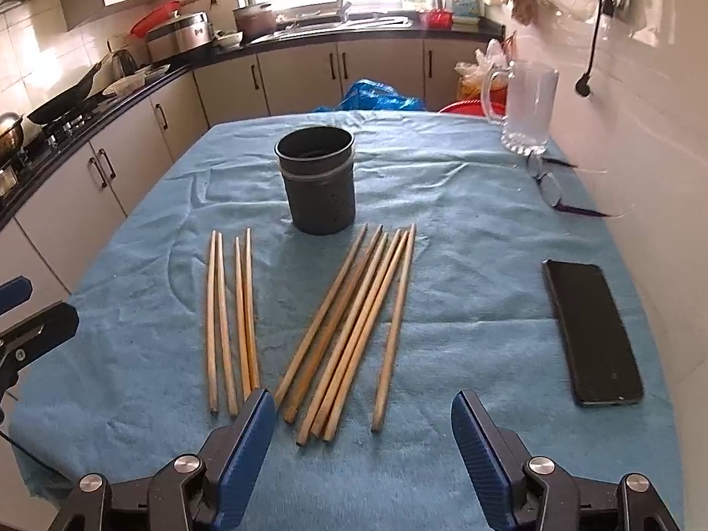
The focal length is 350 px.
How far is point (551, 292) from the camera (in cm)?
30.6
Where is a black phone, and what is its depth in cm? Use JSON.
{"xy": [591, 332], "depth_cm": 27.0}
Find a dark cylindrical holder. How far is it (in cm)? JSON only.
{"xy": [319, 178], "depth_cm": 32.3}
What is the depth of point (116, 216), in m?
1.018
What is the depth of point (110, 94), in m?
1.073
